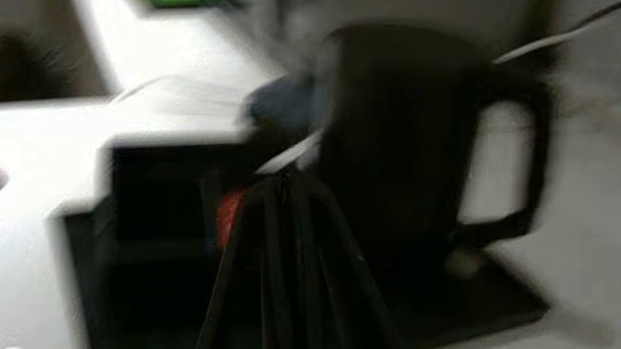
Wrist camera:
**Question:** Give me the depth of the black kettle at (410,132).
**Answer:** Roughly 42.7 cm.

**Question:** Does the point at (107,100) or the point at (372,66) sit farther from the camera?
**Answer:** The point at (107,100).

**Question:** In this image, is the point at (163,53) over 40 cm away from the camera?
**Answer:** Yes.

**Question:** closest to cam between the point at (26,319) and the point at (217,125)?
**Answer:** The point at (26,319).

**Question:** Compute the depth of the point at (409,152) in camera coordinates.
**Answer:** Roughly 43.4 cm.

